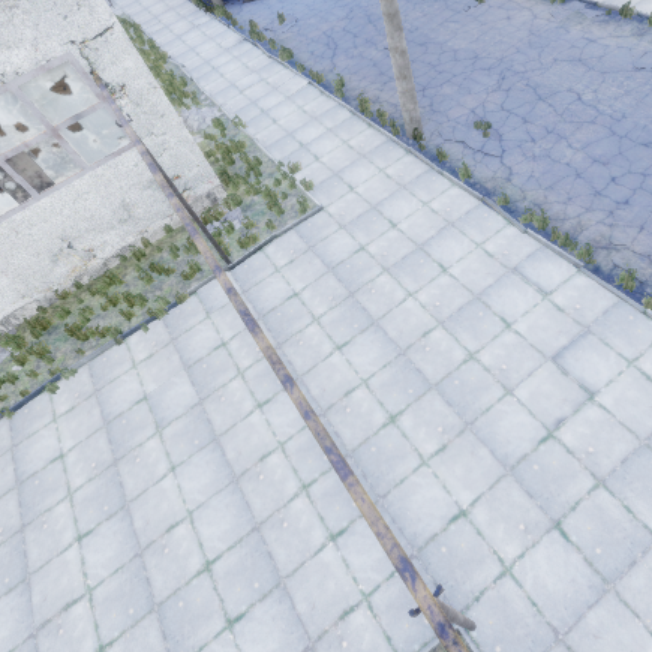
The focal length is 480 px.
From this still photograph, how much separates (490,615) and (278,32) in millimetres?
21530

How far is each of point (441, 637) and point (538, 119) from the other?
12.8 metres

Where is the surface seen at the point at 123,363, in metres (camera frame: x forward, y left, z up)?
(12.20, 4.74, -0.79)

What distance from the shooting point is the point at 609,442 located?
309 inches

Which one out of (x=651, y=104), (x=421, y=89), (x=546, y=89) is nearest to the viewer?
(x=651, y=104)

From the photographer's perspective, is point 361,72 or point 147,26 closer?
point 361,72

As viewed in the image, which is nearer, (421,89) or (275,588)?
(275,588)

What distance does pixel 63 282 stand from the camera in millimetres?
13923

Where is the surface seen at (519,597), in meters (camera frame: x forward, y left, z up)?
(7.31, -2.87, -3.91)

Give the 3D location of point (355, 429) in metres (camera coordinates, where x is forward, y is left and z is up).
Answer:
(9.43, -0.62, -1.90)

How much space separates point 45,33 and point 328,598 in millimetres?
11980

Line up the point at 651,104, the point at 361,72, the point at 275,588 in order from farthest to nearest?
the point at 361,72, the point at 651,104, the point at 275,588

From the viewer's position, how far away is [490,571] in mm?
7579

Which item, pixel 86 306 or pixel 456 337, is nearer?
pixel 456 337

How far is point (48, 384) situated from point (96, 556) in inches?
170

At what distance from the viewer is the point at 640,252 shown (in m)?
9.28

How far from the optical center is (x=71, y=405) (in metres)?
12.0

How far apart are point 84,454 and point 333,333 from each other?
19.1 ft

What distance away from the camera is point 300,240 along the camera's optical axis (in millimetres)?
12569

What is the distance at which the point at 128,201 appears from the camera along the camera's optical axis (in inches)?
519

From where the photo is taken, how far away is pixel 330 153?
14156 millimetres

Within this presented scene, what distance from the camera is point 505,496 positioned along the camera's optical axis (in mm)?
7996

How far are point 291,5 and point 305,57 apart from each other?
5.43m
